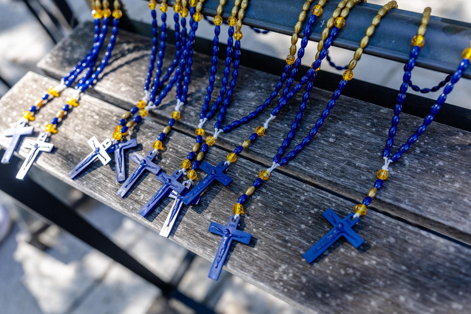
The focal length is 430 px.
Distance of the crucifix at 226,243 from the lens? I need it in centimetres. 25 cm
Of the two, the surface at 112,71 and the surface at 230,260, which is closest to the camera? The surface at 230,260
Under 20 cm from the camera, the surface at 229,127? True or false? False
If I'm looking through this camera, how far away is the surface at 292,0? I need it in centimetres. 27 cm
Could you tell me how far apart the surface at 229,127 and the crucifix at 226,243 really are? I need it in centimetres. 8 cm
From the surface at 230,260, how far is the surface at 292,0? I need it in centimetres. 16 cm
